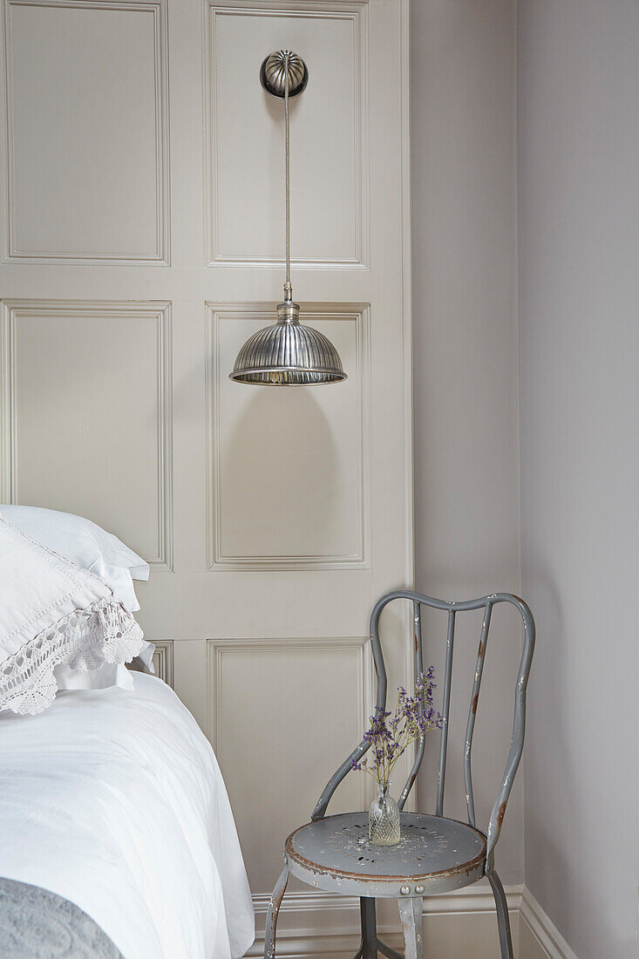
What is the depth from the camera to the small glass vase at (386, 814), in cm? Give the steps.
Opposite edges: (384, 784), (384, 846)
Physical size parallel to the image plane: about 12.2 cm
Size in the image = 846 - 784 = 62 px
Focal length: about 760 px
Depth = focal length * physical size / size in the image = 760 * 12.2 / 62 = 149.5 cm
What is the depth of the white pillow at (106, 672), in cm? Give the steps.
Opposite edges: (57, 688), (153, 659)
Physical size parallel to the image plane: about 17.6 cm
Size in the image = sqrt((153 - 57)^2 + (688 - 659)^2) = 100 px
Depth = focal length * physical size / size in the image = 760 * 17.6 / 100 = 133.8 cm
